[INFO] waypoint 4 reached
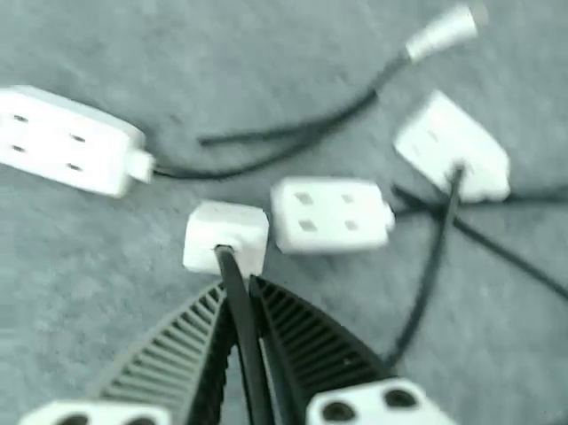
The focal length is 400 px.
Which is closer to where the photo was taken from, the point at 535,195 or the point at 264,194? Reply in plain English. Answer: The point at 264,194 is in front.
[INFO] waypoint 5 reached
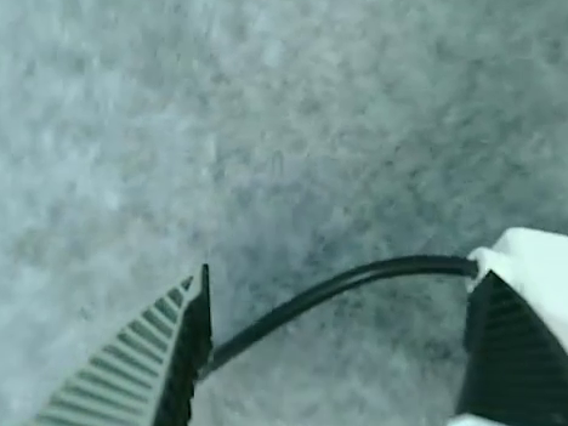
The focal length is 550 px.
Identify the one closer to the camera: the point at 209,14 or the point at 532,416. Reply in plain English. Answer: Pretty sure it's the point at 532,416.
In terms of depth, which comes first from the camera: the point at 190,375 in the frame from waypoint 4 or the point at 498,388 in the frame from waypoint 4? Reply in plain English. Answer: Should be the point at 190,375 in the frame from waypoint 4.
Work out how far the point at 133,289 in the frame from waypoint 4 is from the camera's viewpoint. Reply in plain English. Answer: About 0.173m from the camera.
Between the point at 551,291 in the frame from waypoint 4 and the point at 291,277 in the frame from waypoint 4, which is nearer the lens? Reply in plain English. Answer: That's the point at 291,277 in the frame from waypoint 4.
